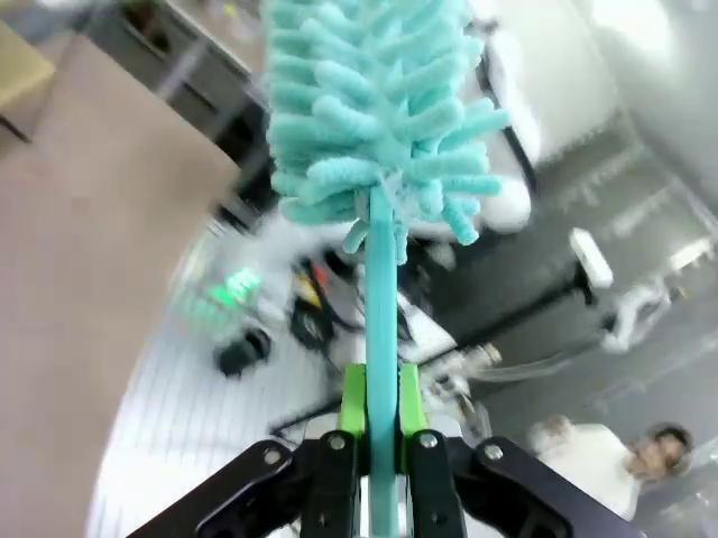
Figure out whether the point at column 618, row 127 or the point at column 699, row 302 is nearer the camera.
The point at column 699, row 302.
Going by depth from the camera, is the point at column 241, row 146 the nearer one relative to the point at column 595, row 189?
Yes.
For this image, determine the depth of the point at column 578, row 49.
8.9 ft.
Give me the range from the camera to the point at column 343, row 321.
3.7 ft.
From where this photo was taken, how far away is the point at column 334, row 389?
3.4 ft.
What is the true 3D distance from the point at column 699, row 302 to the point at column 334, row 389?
7.5 ft.
